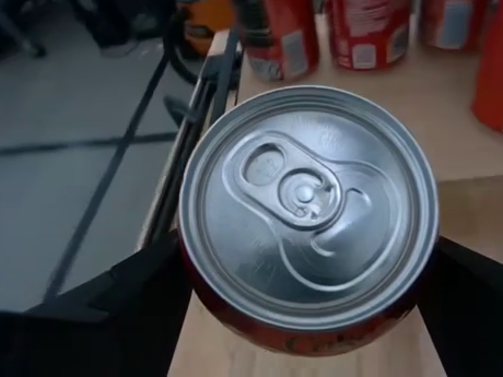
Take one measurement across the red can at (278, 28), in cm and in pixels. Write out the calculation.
Actual size ≈ 5.9 cm
Edge pixels: (241, 34), (314, 23)
Size in the image = √((314 − 241)² + (34 − 23)²) = 74 px
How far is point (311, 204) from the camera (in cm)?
8.1
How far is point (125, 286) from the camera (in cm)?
6.7
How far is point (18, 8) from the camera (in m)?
3.13
